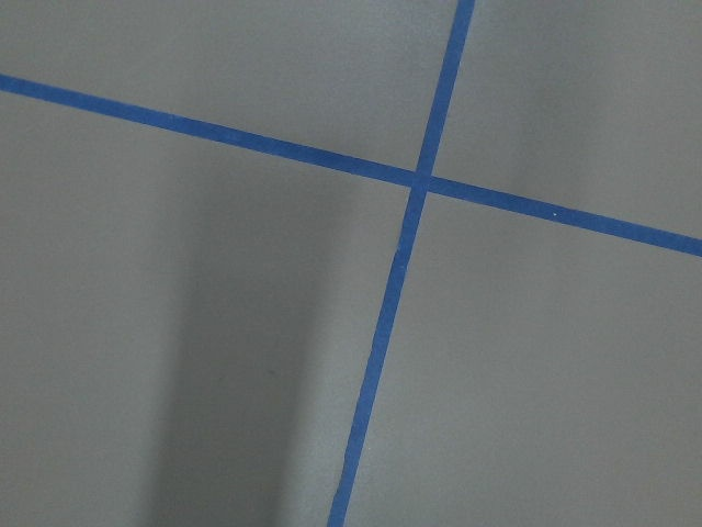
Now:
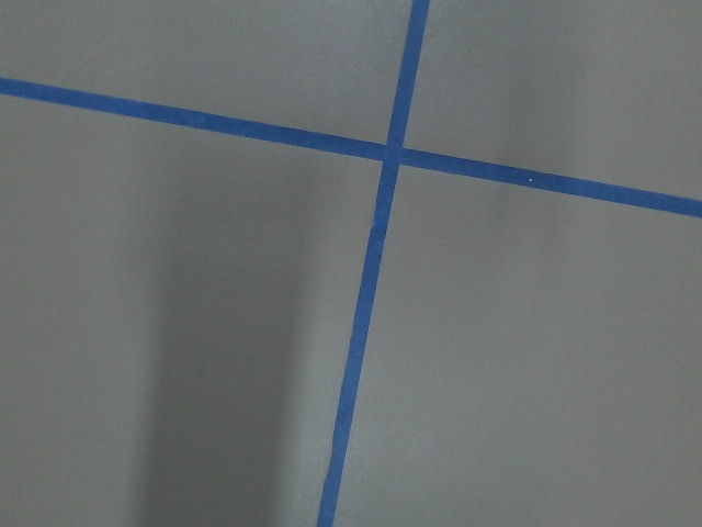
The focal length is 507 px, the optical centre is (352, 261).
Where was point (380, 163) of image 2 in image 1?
[407, 188]
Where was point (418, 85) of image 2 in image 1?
[449, 116]
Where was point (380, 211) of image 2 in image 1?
[404, 235]
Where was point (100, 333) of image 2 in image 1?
[125, 337]
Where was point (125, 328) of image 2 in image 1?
[149, 335]
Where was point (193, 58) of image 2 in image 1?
[233, 77]
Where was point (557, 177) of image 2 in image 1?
[580, 213]
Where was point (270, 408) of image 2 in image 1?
[285, 422]
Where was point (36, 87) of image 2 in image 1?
[79, 96]
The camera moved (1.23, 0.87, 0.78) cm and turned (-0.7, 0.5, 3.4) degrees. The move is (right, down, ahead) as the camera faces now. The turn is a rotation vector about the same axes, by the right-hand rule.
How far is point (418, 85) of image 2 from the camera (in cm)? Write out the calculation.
In image 1: (449, 116)
Lens distortion: small
Without the rotation = (449, 116) rotated by (0.7, -0.5, -3.4) degrees = (436, 104)
Parallax in y = 104 − 85 = 19 px
Pixels from centre = 104 − 261 = -157 px
Depth = (focal length × move down − pixels from centre × move ahead) / parallax = (507 × 0.87 − (-157) × 0.78) / 19 = (441.09 − (-122.46)) / 19 = 563.55 / 19 = 29.7 cm
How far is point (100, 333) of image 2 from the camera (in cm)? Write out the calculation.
In image 1: (125, 337)
Lens distortion: small
Without the rotation = (125, 337) rotated by (0.7, -0.5, -3.4) degrees = (125, 344)
Parallax in x = 125 − 100 = 25 px
Pixels from centre = 125 − 352 = -227 px
Depth = (focal length × move right − pixels from centre × move ahead) / parallax = (507 × 1.23 − (-227) × 0.78) / 25 = (623.61 − (-177.06)) / 25 = 800.67 / 25 = 32.0 cm
